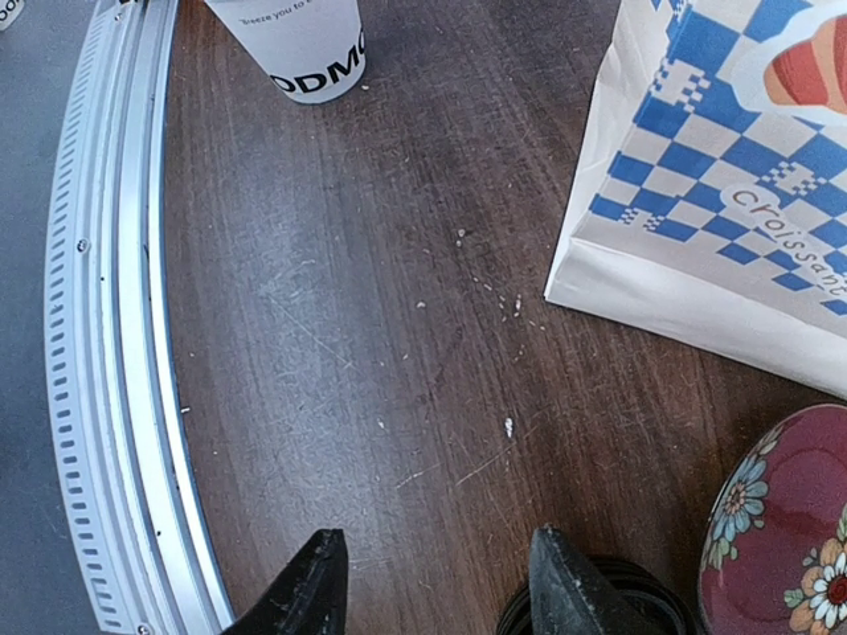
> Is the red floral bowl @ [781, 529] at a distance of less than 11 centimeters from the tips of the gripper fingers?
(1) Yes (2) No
2
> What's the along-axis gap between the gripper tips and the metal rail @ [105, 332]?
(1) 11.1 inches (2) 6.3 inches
2
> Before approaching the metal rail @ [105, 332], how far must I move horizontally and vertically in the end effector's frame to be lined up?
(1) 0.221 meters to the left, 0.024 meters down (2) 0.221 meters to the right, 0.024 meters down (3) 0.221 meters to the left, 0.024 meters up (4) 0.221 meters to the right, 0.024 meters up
1
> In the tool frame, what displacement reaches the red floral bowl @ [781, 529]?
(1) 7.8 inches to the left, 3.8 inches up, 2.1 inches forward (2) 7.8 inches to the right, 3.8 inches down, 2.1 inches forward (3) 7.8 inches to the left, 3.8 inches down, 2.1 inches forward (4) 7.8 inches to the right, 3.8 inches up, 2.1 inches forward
2
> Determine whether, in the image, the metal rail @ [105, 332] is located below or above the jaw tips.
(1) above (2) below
1
